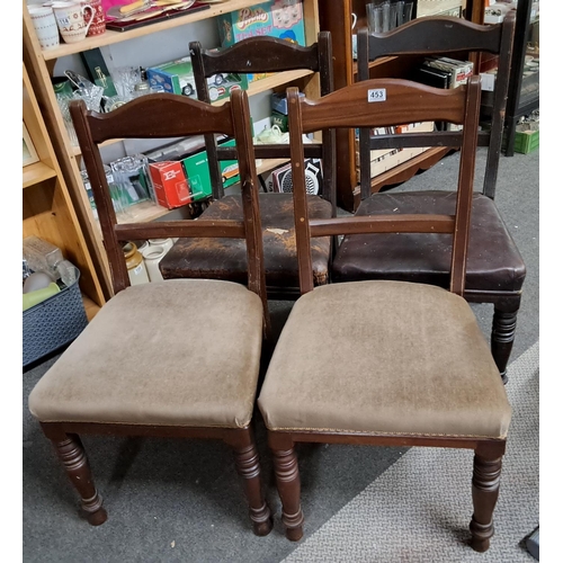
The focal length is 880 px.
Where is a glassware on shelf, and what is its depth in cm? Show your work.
Location: (133, 179)
Edge pixels: (126, 157), (139, 202)
Apparent size = sqrt((139 - 126)^2 + (202 - 157)^2) = 47 px
Physical size ≈ 12.9 cm
Distance from the camera = focal length * physical size / apparent size = 880 * 12.9 / 47 = 241.5 cm
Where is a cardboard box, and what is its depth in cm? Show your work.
Location: (187, 82)
Edge pixels: (146, 73), (247, 88)
Apparent size = sqrt((247 - 146)^2 + (88 - 73)^2) = 102 px
Physical size ≈ 27.4 cm
Distance from the camera = focal length * physical size / apparent size = 880 * 27.4 / 102 = 236.4 cm
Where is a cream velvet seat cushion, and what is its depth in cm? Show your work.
Location: (384, 365)
Edge pixels: (271, 358), (499, 376)
Apparent size = sqrt((499 - 271)^2 + (376 - 358)^2) = 229 px
Physical size ≈ 43.5 cm
Distance from the camera = focal length * physical size / apparent size = 880 * 43.5 / 229 = 167.2 cm
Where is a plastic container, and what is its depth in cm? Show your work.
Location: (53, 322)
Edge pixels: (23, 359), (79, 271)
Apparent size = sqrt((79 - 23)^2 + (359 - 271)^2) = 104 px
Physical size ≈ 26.9 cm
Distance from the camera = focal length * physical size / apparent size = 880 * 26.9 / 104 = 227.6 cm
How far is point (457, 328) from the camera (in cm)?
172.7
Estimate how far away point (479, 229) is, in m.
1.94
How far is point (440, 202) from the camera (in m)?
2.05
